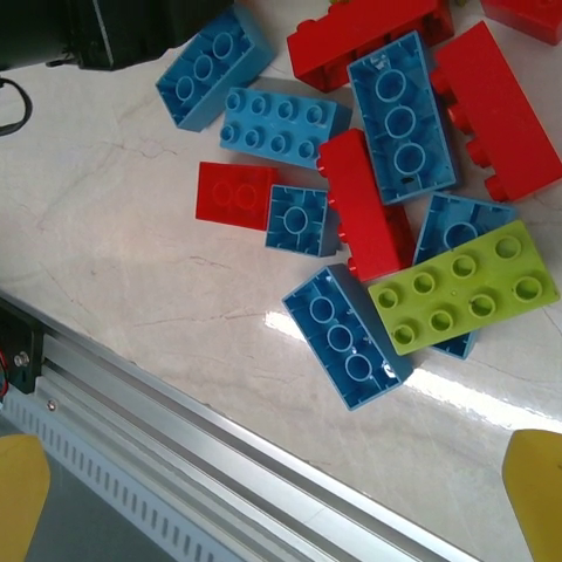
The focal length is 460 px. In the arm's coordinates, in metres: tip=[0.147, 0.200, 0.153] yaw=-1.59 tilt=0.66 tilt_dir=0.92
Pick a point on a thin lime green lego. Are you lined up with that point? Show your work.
Thin lime green lego: at (491, 280)
Going straight down, the gripper lands at: (417, 347)
Error right in the image ≈ 0.026 m
Error up in the image ≈ 0.028 m
Image right, in the arm's axes = (cos(yaw), sin(yaw)) = (cos(-1.59), sin(-1.59)) = (-0.019, -1.000)
Image up, in the arm's axes = (-sin(yaw), cos(yaw)) = (1.000, -0.019)
Move = error right · image right + error up · image up = 0.026 · (-0.019, -1.000) + 0.028 · (1.000, -0.019) = (0.028, -0.027) m
New position = tip + move = (0.147, 0.200) + (0.028, -0.027) = (0.175, 0.173) m
Distance to move = √(0.028² + (-0.027)²) = 0.039 m
Lined up (within 0.02 m)? 0.039 ≥ 0.02, so no
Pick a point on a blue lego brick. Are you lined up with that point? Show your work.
Blue lego brick: at (330, 307)
Going straight down, the gripper lands at: (417, 347)
Error right in the image ≈ -0.049 m
Error up in the image ≈ 0.010 m
Image right, in the arm's axes = (cos(yaw), sin(yaw)) = (cos(-1.59), sin(-1.59)) = (-0.019, -1.000)
Image up, in the arm's axes = (-sin(yaw), cos(yaw)) = (1.000, -0.019)
Move = error right · image right + error up · image up = -0.049 · (-0.019, -1.000) + 0.010 · (1.000, -0.019) = (0.011, 0.049) m
New position = tip + move = (0.147, 0.200) + (0.011, 0.049) = (0.158, 0.249) m
Distance to move = √(0.011² + 0.049²) = 0.050 m
Lined up (within 0.02 m)? 0.050 ≥ 0.02, so no
